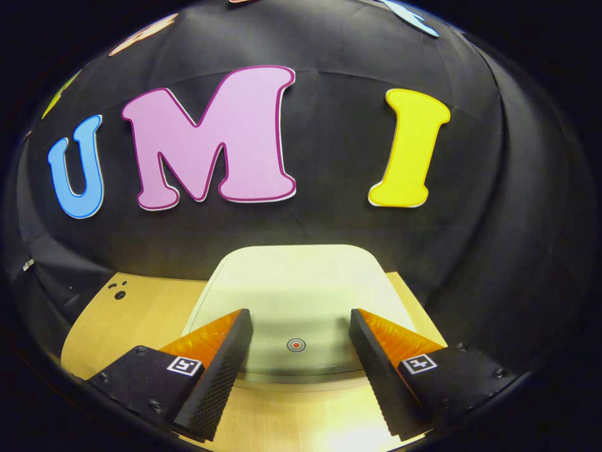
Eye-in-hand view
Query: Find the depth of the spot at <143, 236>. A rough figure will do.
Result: 42 centimeters
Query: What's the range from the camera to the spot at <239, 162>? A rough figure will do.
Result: 34 centimeters
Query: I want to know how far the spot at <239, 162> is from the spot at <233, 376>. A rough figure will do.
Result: 35 centimeters
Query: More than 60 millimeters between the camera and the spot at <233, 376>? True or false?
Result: true
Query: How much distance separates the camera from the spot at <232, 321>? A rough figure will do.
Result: 12 centimeters
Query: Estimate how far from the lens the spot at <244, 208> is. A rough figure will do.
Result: 40 centimeters
